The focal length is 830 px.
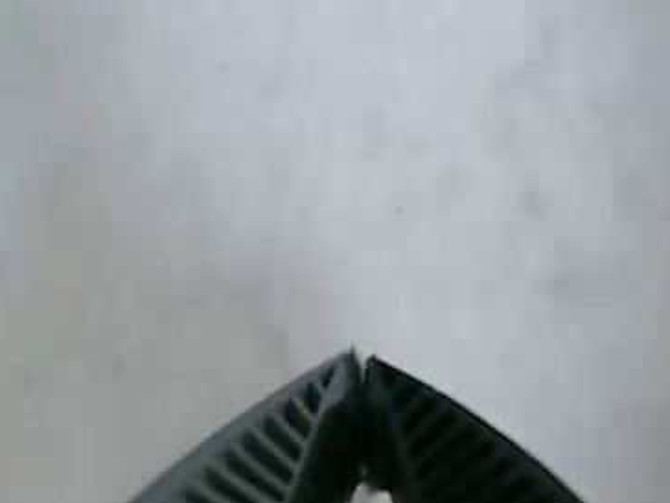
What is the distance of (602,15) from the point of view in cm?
16.1

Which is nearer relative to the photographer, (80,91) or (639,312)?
(639,312)

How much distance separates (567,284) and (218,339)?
0.231 feet

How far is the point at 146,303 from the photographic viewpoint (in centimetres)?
17.6

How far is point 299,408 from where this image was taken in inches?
4.46

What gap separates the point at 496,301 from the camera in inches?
6.27

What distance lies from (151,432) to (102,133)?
6.4 cm

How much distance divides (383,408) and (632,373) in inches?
2.41

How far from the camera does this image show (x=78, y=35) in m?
0.188

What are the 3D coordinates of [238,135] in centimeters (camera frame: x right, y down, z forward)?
(-2.0, -2.4, 17.6)

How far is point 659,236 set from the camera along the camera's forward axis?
153 mm

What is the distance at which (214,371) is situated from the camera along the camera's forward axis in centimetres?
17.1

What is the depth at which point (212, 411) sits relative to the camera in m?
0.170

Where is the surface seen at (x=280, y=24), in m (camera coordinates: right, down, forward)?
(-0.012, -0.048, 0.177)

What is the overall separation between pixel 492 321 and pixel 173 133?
7.8 centimetres

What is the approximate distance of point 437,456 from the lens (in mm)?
104

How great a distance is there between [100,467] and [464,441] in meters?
0.095

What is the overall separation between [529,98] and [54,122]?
102mm

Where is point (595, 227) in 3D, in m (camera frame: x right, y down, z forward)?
(0.050, -0.005, 0.156)

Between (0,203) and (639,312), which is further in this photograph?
(0,203)
